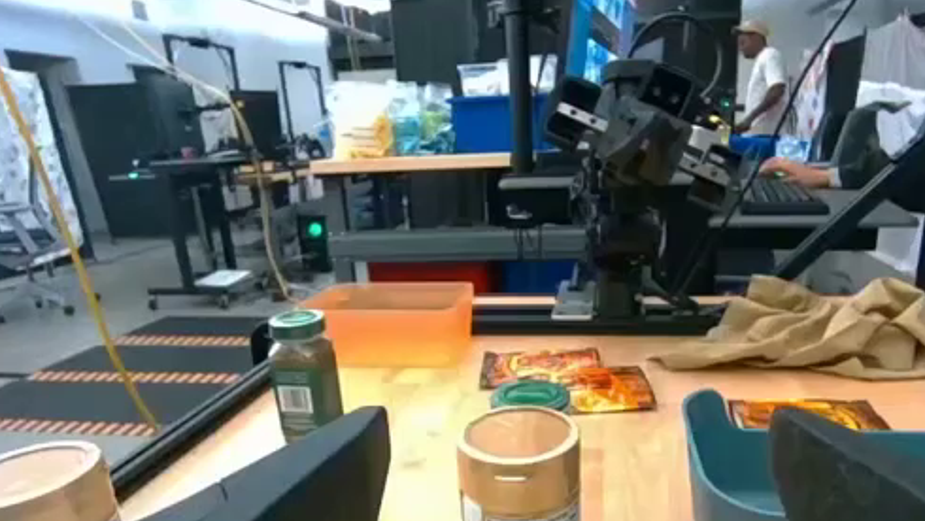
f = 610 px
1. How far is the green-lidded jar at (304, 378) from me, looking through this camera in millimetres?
498
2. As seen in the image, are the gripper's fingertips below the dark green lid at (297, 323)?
yes
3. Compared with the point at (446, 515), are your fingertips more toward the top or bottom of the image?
top
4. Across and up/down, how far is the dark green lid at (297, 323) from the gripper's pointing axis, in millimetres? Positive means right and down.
[-192, 103]
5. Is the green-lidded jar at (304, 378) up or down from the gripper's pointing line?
down
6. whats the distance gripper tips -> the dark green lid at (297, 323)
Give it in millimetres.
427
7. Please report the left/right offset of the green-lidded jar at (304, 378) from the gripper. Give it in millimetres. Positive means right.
-188
